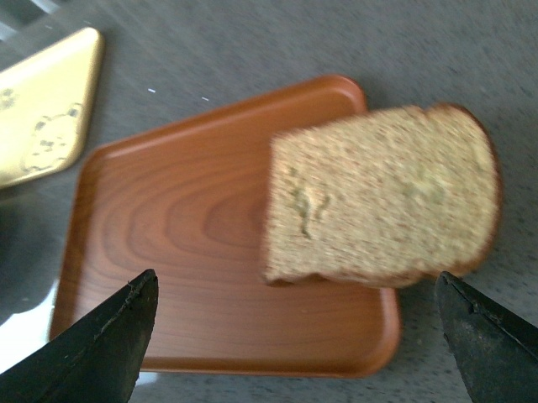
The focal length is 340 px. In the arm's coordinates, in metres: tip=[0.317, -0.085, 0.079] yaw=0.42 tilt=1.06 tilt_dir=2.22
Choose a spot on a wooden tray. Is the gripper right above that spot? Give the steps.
Wooden tray: at (171, 201)
Going straight down, the gripper lands at: (358, 337)
Error right in the image ≈ -0.158 m
Error up in the image ≈ 0.123 m
Image right, in the arm's axes = (cos(yaw), sin(yaw)) = (cos(0.42), sin(0.42)) = (0.913, 0.408)
Image up, in the arm's axes = (-sin(yaw), cos(yaw)) = (-0.408, 0.913)
Move = error right × image right + error up × image up = -0.158 × (0.913, 0.408) + 0.123 × (-0.408, 0.913) = (-0.194, 0.048) m
Target = tip + move = (0.317, -0.085) + (-0.194, 0.048) = (0.123, -0.037) m
Distance to move = √((-0.194)² + 0.048²) = 0.200 m
Lined up (within 0.02 m)? 0.200 ≥ 0.02, so no
